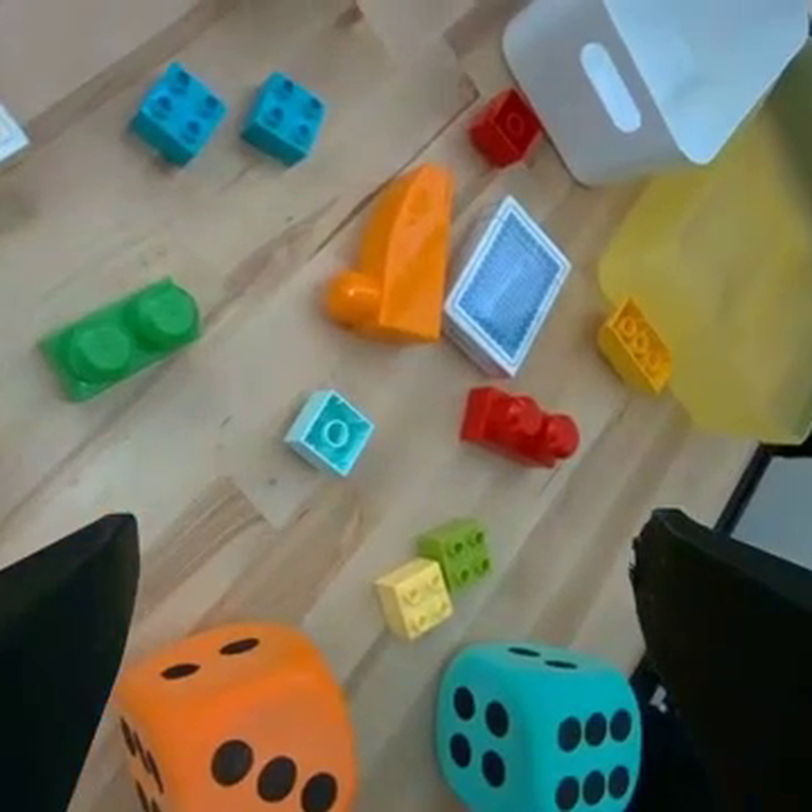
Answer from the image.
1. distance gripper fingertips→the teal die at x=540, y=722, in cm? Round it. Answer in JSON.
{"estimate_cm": 30}
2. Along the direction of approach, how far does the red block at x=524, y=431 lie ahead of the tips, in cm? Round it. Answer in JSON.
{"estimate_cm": 29}
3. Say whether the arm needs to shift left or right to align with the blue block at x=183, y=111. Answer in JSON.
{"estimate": "left"}
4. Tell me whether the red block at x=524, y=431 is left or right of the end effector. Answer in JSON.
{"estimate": "right"}
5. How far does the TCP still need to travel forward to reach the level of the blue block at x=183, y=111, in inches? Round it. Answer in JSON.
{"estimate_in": 10}
